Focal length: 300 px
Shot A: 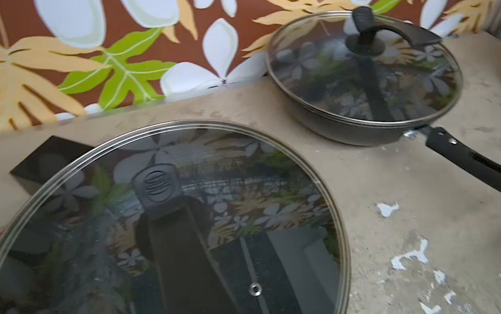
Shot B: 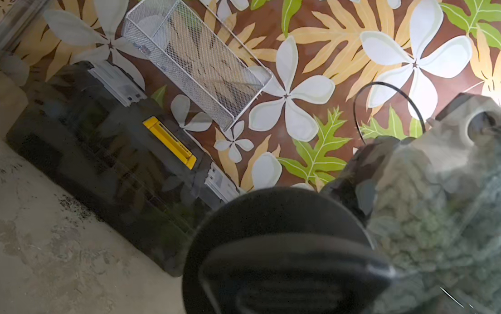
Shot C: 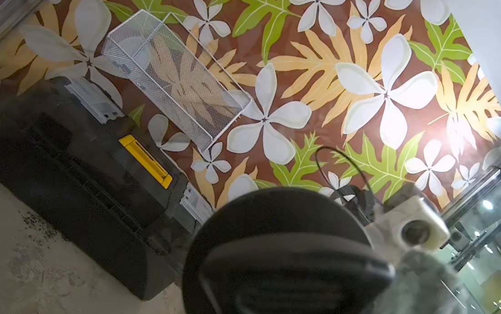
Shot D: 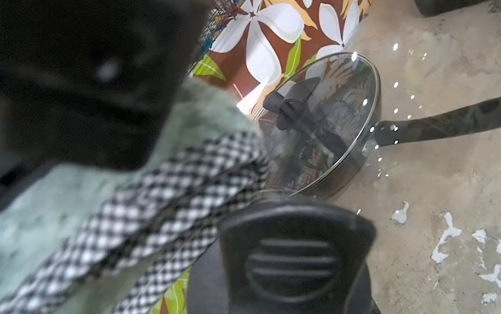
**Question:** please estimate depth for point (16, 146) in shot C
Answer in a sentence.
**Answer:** The camera is 55.7 cm from point (16, 146) in shot C.

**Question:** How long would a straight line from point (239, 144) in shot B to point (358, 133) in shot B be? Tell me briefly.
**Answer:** Estimated: 30.3 cm.

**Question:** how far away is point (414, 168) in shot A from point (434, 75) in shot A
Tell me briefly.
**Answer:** Around 14.0 cm, point to point.

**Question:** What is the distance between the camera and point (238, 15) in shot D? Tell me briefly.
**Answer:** Depth: 64.7 cm.

